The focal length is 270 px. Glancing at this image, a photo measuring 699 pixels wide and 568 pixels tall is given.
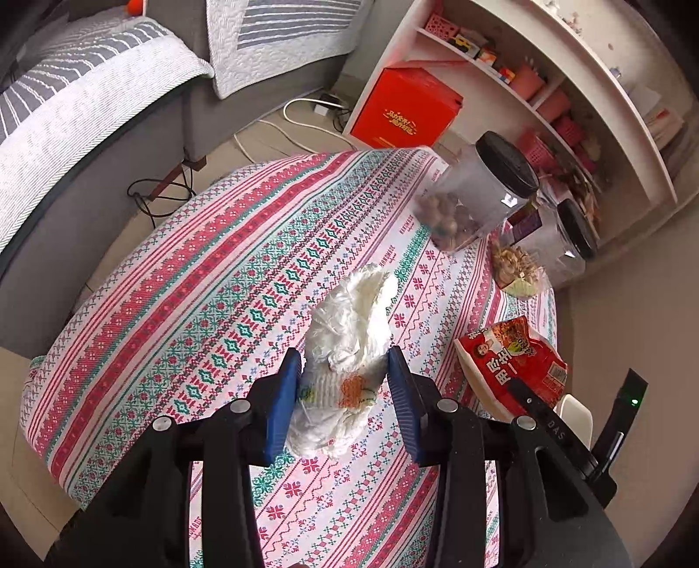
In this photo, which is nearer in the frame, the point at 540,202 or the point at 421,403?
the point at 421,403

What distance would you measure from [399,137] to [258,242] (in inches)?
29.12

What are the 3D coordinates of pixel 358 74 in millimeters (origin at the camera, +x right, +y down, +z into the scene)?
(58, -920, 881)

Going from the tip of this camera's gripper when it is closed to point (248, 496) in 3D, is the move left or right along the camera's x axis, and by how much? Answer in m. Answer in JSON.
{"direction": "left", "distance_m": 0.023}

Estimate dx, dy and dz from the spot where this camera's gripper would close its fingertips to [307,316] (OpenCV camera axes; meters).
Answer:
(-0.034, -0.009, 0.121)

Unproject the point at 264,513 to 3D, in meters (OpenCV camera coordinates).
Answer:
(-0.068, 0.192, 0.163)

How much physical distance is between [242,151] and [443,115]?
23.81 inches

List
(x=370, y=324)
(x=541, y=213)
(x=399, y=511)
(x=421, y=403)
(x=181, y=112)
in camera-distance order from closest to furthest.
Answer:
(x=421, y=403) < (x=370, y=324) < (x=399, y=511) < (x=541, y=213) < (x=181, y=112)

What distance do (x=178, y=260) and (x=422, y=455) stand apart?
253 mm

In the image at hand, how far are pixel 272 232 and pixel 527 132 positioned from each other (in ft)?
3.78

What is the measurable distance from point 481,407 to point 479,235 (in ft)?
0.75

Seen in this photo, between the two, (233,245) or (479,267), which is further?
(479,267)

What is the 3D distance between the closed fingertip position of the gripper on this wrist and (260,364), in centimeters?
11.8

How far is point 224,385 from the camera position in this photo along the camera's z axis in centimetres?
20.0

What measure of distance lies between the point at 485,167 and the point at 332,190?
197 millimetres

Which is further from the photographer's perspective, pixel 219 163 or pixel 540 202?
pixel 540 202

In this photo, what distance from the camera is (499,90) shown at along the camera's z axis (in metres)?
0.72

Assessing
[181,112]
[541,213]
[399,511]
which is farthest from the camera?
[181,112]

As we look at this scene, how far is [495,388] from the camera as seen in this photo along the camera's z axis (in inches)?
8.65

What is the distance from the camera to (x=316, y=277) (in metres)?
0.27

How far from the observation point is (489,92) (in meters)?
0.76

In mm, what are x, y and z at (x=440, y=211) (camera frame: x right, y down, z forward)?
(125, -102, 325)

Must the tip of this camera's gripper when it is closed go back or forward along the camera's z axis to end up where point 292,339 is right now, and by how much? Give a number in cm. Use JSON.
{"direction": "forward", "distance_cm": 10.7}

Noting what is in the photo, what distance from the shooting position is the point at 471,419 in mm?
68

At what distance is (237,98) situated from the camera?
1.605 ft

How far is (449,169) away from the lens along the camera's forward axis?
0.29m

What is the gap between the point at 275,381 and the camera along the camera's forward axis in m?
0.09
